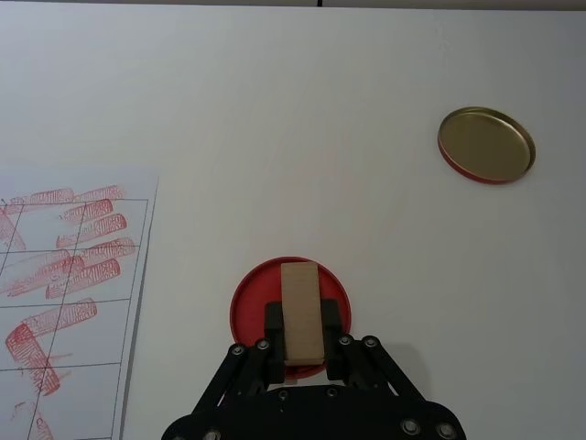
(1) The stamp length (cm)?
Solution: Somewhere around 4.5cm.
(2) What is the depth value of the small gold-coloured round lid (cm)?
Solution: Depth: 25.2cm.
(3) Could a parallel gripper set to 2.7cm close around the stamp?
Solution: yes
(4) the small gold-coloured round lid how wide
Answer in cm.
Solution: About 6.7cm, judging by the image.
(5) Between the small gold-coloured round lid seen at (485, 146) and the stamp seen at (302, 311), how far is it (cm)?
Solution: Approximately 18.5cm.
